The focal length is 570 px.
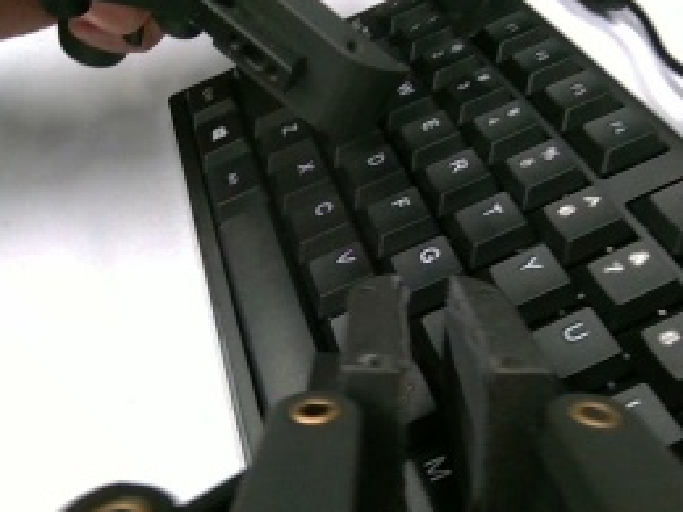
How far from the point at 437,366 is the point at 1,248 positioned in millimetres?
178

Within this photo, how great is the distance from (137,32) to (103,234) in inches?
2.71

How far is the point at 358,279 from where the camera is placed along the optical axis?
140mm

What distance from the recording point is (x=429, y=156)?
16.1 cm

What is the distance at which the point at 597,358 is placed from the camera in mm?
111

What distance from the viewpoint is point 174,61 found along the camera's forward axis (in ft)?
0.844

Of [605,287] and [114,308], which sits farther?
[114,308]

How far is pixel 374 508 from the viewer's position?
7.5cm

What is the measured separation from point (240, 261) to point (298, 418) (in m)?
0.094

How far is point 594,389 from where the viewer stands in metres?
0.113

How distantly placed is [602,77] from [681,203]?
2.13 inches

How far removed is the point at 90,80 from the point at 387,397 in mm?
248

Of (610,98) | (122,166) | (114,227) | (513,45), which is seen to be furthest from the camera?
(122,166)

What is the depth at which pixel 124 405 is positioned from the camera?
6.18 inches

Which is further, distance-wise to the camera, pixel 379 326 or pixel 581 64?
pixel 581 64

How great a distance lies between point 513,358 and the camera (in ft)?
0.229

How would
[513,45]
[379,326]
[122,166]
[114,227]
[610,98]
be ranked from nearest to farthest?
[379,326] < [610,98] < [513,45] < [114,227] < [122,166]

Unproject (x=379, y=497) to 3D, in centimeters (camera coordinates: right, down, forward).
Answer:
(0.5, 3.2, 7.5)

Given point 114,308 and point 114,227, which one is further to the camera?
point 114,227

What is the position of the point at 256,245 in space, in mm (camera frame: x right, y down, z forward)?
(-23, -3, 158)

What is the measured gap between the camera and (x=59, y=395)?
16.4cm

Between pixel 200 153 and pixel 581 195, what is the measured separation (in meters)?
0.118

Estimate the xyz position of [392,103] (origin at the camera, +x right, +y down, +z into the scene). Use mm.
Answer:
(16, -47, 176)
